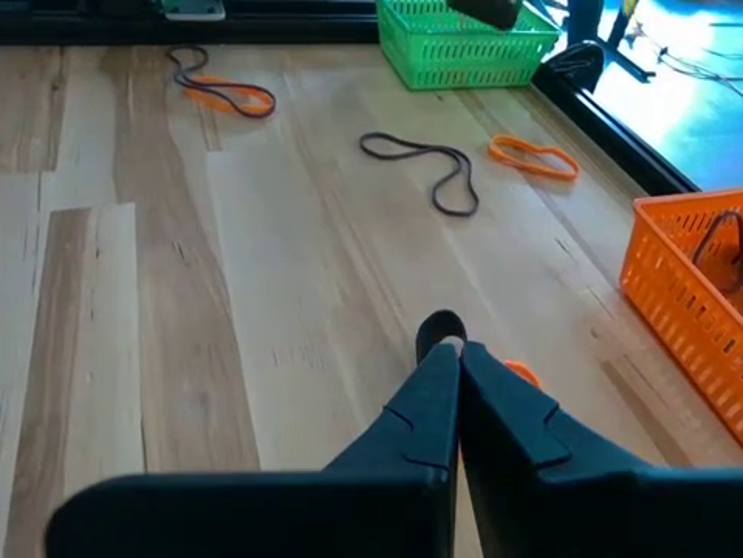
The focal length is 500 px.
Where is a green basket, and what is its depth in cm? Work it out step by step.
Position in the image: (448, 53)
Endpoints: (381, 44), (553, 44)
Size in the image = 553 − 381 = 172 px
Real size ≈ 15.9 cm
Depth = focal length × real size / size in the image = 500 × 15.9 / 172 = 46.2 cm
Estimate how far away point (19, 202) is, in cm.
28.7
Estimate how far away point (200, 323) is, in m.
0.250
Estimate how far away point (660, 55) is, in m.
3.027
